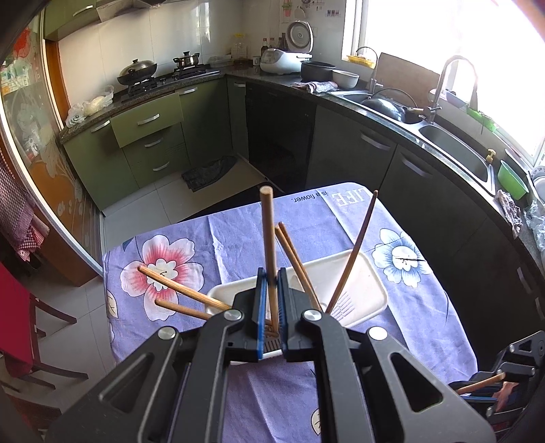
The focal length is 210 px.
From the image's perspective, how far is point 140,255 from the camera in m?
0.348

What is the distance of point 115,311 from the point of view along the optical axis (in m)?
0.267

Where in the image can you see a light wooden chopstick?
(267, 239)

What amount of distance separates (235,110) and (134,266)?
137.9 cm

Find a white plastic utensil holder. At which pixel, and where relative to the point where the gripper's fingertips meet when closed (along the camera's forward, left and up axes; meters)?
(371, 283), offset (0.032, -0.089, -0.017)

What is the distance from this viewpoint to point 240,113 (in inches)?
52.82

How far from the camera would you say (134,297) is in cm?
29.4

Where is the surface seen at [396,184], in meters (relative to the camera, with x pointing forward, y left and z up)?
(0.657, -0.463, 0.143)

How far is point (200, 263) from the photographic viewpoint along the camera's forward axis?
0.344 metres

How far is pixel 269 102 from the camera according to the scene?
40.35 inches

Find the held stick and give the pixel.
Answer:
(293,258)

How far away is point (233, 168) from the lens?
5.595ft

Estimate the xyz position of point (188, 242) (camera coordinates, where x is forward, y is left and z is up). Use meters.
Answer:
(0.372, 0.154, -0.035)

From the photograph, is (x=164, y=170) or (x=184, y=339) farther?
(x=164, y=170)

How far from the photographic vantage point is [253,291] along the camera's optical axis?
0.099 m

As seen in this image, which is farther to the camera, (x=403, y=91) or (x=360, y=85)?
(x=360, y=85)

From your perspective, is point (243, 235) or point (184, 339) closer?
point (184, 339)

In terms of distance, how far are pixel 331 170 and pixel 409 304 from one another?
75.2 centimetres

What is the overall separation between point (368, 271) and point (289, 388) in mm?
196

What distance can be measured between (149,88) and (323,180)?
52.89 inches
